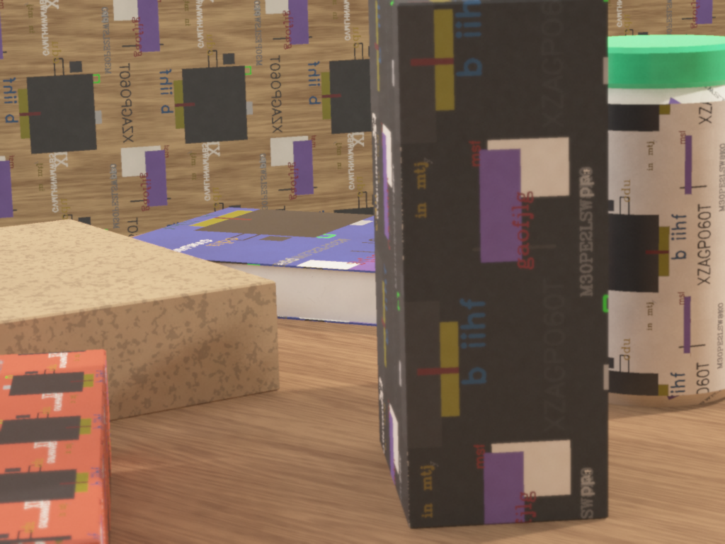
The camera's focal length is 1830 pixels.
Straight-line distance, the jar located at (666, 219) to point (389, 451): 139 mm.
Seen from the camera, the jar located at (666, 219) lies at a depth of 666 mm.
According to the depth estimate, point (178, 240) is 919 mm from the camera.
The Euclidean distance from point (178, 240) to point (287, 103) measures 3124 mm.
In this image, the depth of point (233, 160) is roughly 4005 mm.
